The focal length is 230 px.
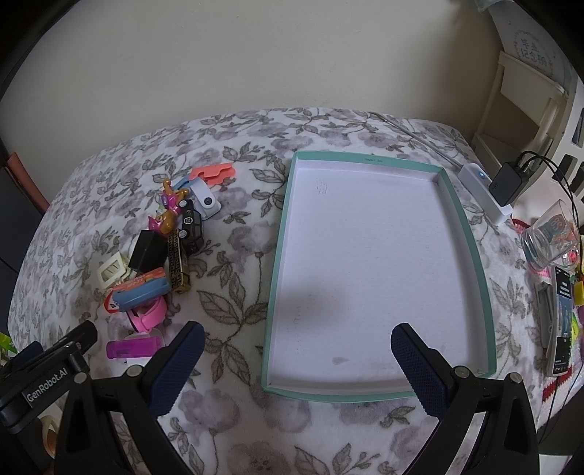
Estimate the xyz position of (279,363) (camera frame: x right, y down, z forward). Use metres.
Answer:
(-0.015, 0.097, 0.189)

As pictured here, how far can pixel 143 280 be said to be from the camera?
0.20 m

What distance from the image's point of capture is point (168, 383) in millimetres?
66

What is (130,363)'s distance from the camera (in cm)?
18.8

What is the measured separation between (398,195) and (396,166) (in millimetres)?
48

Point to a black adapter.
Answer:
[508,183]

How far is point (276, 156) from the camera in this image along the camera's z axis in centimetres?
33.1

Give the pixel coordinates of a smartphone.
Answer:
[564,322]

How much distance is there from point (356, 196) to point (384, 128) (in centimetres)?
22.5

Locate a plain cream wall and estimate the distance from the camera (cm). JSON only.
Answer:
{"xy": [256, 66], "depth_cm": 35.3}

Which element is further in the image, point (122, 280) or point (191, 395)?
point (122, 280)

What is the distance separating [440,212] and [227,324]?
301mm

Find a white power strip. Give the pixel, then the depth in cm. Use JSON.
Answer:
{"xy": [484, 196], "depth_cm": 25.5}

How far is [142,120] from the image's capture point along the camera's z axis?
0.45 meters

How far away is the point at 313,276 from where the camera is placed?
229 millimetres

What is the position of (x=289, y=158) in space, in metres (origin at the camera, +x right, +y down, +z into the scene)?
(-0.010, -0.156, 0.330)

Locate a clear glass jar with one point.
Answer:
(551, 239)

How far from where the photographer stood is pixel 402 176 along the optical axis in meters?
0.29

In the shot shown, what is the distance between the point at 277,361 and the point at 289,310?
5.1cm

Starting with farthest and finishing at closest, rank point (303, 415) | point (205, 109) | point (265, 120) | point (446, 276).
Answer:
point (205, 109), point (265, 120), point (446, 276), point (303, 415)

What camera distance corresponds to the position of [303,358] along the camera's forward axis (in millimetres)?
190
